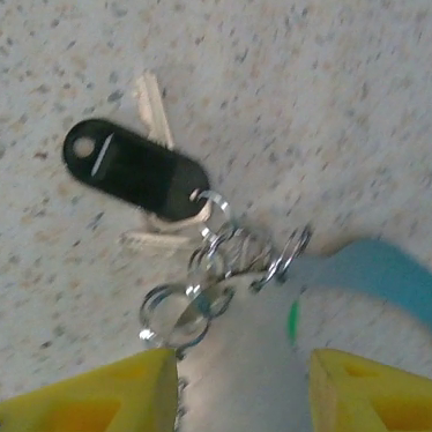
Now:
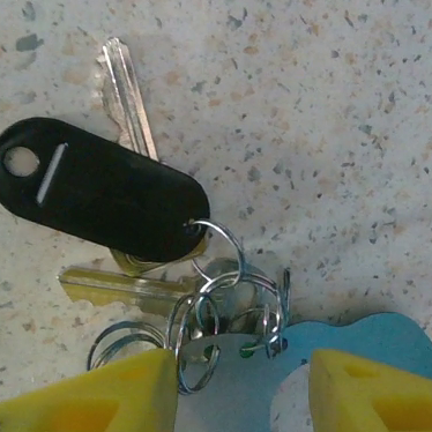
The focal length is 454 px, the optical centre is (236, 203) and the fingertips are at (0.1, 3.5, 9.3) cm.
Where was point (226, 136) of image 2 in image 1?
[249, 135]
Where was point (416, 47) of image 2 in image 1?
[375, 49]
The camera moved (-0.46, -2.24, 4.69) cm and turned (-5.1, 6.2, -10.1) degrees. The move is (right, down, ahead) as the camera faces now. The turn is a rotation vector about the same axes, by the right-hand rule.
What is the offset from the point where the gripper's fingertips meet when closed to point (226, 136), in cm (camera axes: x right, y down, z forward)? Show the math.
Same point in image 1: (249, 135)
Lens distortion: small
Corrected for the turn = (249, 135) rotated by (5.1, -6.2, 10.1) degrees = (215, 92)
Parallax in y = 92 - 136 = -44 px
Pixels from centre = 92 - 203 = -111 px
Depth = (focal length · move down - pixels from centre · move ahead) / parallax = (454 · (-2.24) - (-111) · 4.69) / (-44) = (-1016.96 - (-520.59)) / (-44) = -496.37 / (-44) = 11.3 cm
Right of the camera = (x - centre x) · depth / focal length = (226 - 236) · 11.3 / 454 = -0.2 cm
Down from the camera = (y - centre y) · depth / focal length = (136 - 203) · 11.3 / 454 = -1.7 cm
From the fingertips = (right, down, depth) - fingertips = (-0.2, -1.7, 11.3) - (0.1, 3.5, 9.3) = (-0.3, -5.2, 2.0) cm
Is that point where the fingertips would close? no
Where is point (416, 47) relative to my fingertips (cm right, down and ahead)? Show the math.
Same point in image 1: (375, 49)
Lens distortion: small
Corrected for the turn = (375, 49) rotated by (5.1, -6.2, 10.1) degrees = (355, 31)
Parallax in x = 355 - 416 = -61 px
Pixels from centre = 355 - 236 = 119 px
Depth = (focal length · move right - pixels from centre · move ahead) / parallax = (454 · (-0.46) - 119 · 4.69) / (-61) = (-208.84 - 558.11) / (-61) = -766.95 / (-61) = 12.6 cm
Right of the camera = (x - centre x) · depth / focal length = (416 - 236) · 12.6 / 454 = 5.0 cm
Down from the camera = (y - centre y) · depth / focal length = (47 - 203) · 12.6 / 454 = -4.3 cm
From the fingertips = (right, down, depth) - fingertips = (5.0, -4.3, 12.6) - (0.1, 3.5, 9.3) = (4.9, -7.8, 3.3) cm
Is that point where the fingertips would close? no
